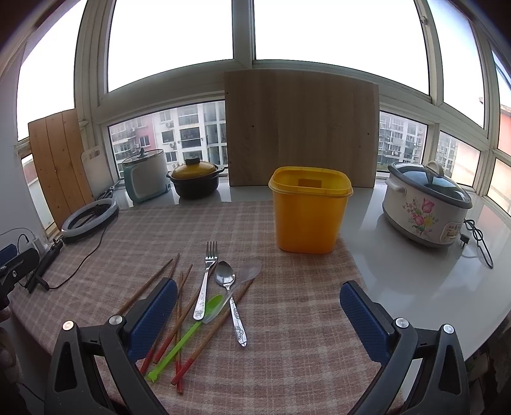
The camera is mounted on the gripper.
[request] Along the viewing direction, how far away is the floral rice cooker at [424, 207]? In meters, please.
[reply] 0.317 m.
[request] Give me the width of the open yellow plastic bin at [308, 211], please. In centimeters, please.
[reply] 12.6 cm.
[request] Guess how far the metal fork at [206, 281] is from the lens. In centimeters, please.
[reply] 31.9 cm.
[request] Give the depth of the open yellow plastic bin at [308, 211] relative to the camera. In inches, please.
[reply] 12.5 in.
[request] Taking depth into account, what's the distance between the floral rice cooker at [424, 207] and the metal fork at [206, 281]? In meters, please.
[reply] 0.478 m.
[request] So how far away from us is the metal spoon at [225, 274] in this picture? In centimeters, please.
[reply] 33.5 cm.
